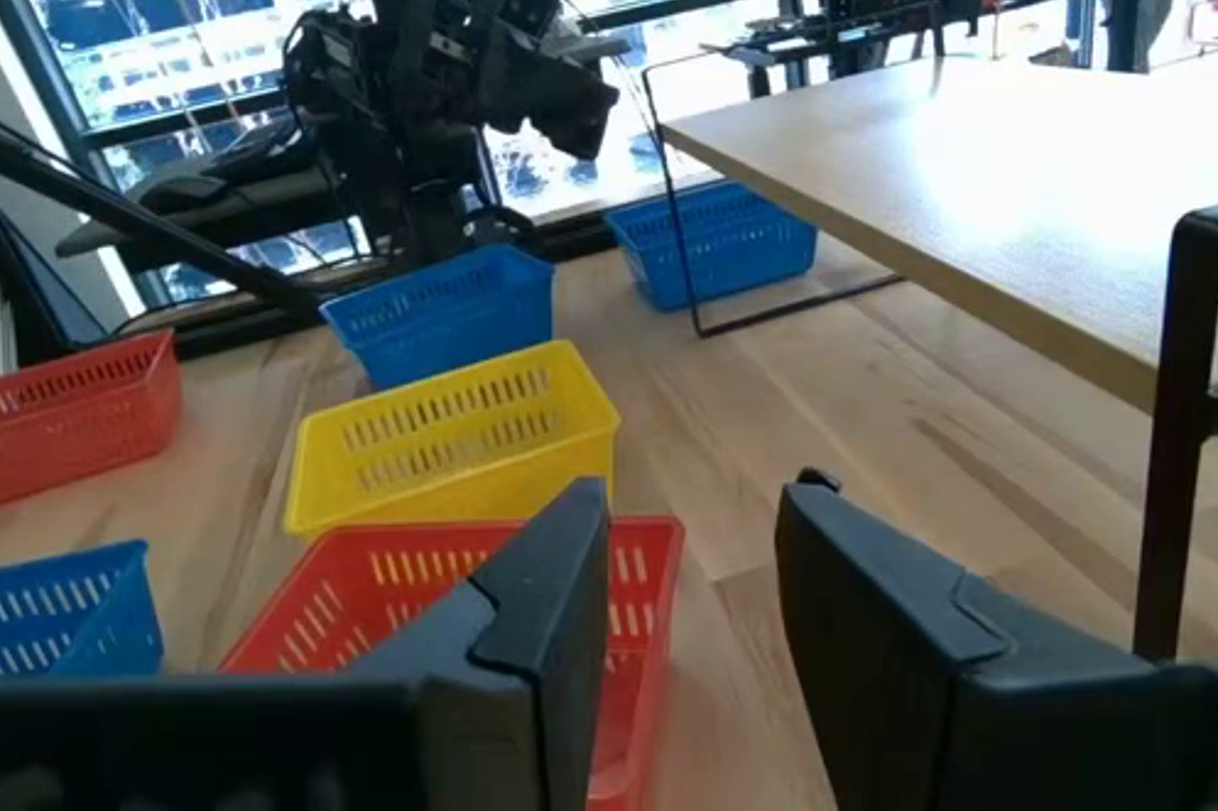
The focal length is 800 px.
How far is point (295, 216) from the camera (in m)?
1.043
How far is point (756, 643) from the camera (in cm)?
30.4
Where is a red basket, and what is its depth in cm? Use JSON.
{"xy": [33, 430], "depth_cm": 51.6}
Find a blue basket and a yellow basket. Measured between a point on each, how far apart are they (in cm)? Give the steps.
Blue basket: at (464, 312), depth ~ 55.5 cm
Yellow basket: at (469, 444), depth ~ 45.6 cm
Difference across the image ~ 8.6 cm
Depth difference = 55.5 - 45.6 = 9.9 cm
Straight-line distance = sqrt(difference across the image**2 + depth difference**2) = sqrt(8.6**2 + 9.9**2) = 13.1 cm
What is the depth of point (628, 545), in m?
0.298
